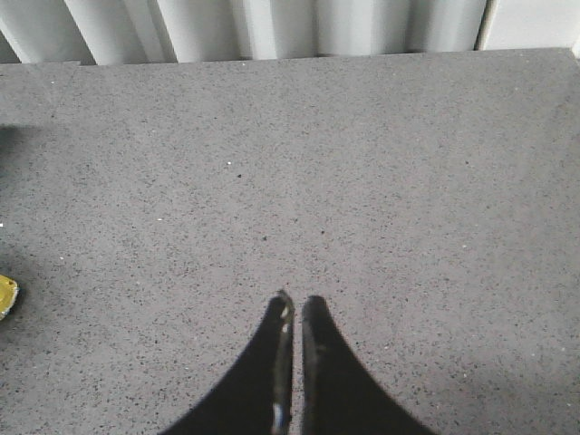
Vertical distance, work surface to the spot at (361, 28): 0.036 m.
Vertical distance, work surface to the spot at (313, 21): 0.037 m.
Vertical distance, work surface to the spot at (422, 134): 0.000 m.
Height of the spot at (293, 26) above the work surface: 0.039 m.
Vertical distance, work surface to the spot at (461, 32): 0.025 m.
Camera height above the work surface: 0.381 m.
